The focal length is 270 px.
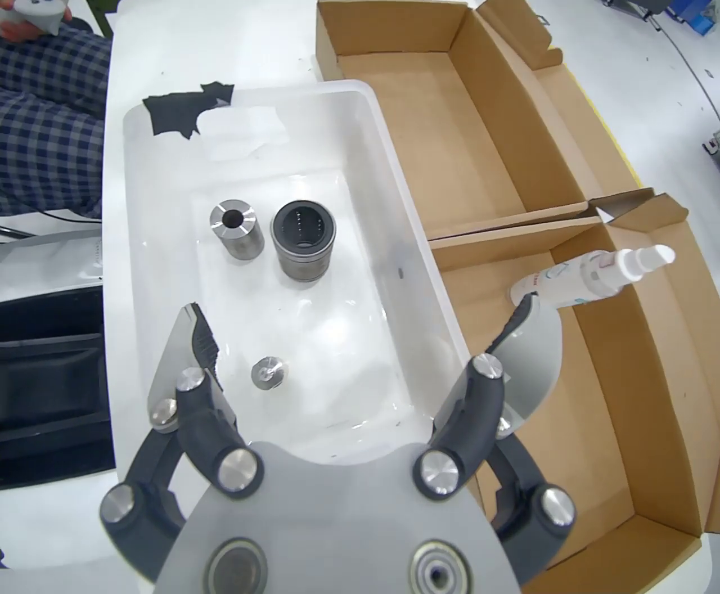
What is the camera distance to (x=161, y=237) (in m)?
0.22

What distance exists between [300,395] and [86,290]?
46.9 centimetres

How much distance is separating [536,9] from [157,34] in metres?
2.64

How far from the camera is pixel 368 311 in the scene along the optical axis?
10.60 inches

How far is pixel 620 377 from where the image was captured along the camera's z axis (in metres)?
0.26

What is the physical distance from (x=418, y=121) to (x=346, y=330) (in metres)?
0.28

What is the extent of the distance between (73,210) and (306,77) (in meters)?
0.43

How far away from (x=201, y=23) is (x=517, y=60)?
45.9 cm

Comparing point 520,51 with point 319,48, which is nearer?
point 319,48

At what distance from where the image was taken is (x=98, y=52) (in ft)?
1.23

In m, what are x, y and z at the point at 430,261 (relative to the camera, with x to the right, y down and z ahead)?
(0.056, -0.017, 0.188)

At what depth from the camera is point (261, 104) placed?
212 millimetres

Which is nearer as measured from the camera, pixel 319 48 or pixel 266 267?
pixel 266 267

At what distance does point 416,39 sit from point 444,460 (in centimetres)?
49.4

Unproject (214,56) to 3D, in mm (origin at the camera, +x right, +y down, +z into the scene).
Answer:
(-178, -301, 334)

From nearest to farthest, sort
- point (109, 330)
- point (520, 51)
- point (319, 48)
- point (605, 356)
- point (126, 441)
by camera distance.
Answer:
point (126, 441), point (109, 330), point (605, 356), point (319, 48), point (520, 51)

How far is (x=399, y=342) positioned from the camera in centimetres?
25.7

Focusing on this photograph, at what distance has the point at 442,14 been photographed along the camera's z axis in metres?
0.33

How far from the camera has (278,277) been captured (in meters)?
0.27

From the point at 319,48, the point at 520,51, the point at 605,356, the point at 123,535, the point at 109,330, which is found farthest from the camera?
the point at 520,51

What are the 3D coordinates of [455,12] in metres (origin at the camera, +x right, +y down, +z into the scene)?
(0.142, -0.369, 0.332)

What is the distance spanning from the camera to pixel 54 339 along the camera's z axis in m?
0.51

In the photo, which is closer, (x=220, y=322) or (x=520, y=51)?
(x=220, y=322)
